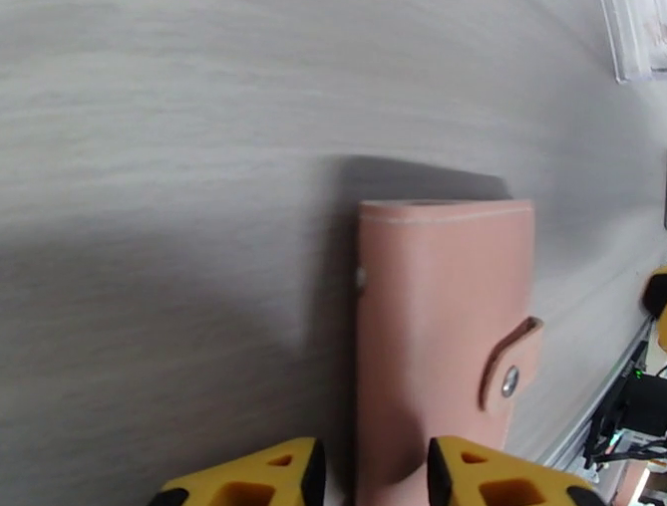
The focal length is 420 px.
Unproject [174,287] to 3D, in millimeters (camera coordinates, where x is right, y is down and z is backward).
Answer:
(-28, 6, -71)

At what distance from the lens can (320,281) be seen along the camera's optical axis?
3.57 inches

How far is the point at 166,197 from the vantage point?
6.8 cm

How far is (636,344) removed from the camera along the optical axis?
35.7cm

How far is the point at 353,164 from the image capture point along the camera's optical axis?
0.09 metres

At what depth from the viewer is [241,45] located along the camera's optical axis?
0.233 ft

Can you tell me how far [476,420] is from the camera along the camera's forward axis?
109mm

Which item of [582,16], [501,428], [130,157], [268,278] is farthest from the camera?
[582,16]

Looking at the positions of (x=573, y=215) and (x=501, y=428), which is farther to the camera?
(x=573, y=215)

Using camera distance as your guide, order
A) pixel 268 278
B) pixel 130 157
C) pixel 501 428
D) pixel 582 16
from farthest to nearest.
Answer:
1. pixel 582 16
2. pixel 501 428
3. pixel 268 278
4. pixel 130 157

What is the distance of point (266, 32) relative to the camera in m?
0.07

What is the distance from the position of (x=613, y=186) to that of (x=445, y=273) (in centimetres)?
20.9

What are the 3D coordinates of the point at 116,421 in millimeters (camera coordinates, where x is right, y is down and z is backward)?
(-41, 31, -65)

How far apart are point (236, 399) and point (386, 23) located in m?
0.09

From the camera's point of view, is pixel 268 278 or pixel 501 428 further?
pixel 501 428

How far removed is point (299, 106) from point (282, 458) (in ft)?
0.24

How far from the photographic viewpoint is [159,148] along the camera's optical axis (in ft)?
0.21

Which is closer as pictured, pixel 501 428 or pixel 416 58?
pixel 416 58

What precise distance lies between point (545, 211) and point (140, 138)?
0.15m

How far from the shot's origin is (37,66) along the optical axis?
0.05 metres

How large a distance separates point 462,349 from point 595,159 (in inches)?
6.54

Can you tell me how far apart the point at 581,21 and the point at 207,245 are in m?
0.23

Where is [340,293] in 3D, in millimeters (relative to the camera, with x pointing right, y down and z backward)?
(2, 9, -95)
